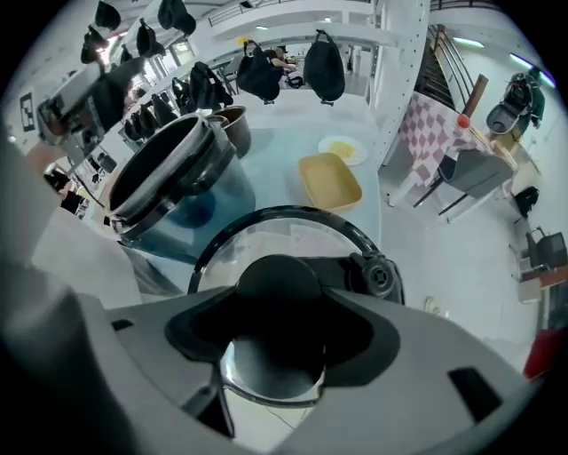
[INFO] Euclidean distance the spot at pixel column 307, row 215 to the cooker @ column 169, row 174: 0.162 m.
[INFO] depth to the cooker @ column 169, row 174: 0.115 m.
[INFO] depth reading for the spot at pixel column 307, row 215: 0.149 m.
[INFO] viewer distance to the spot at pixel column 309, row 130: 0.441 m.
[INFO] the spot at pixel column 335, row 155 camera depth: 0.311 m.
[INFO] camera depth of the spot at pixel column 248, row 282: 0.095 m.
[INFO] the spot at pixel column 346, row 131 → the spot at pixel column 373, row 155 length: 0.233 m.
